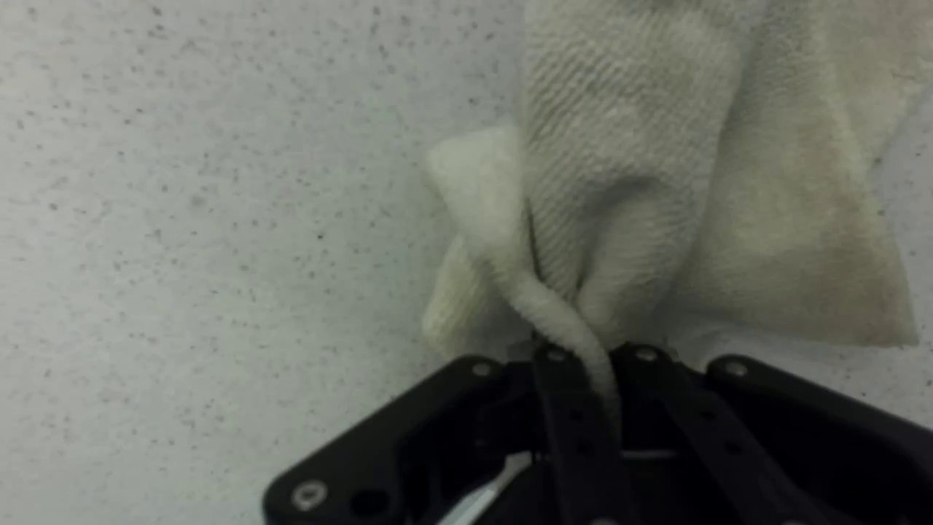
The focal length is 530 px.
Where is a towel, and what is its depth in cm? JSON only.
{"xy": [662, 203], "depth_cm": 13.0}
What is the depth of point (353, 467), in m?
0.09
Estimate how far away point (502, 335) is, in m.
0.16
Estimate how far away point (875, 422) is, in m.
0.10
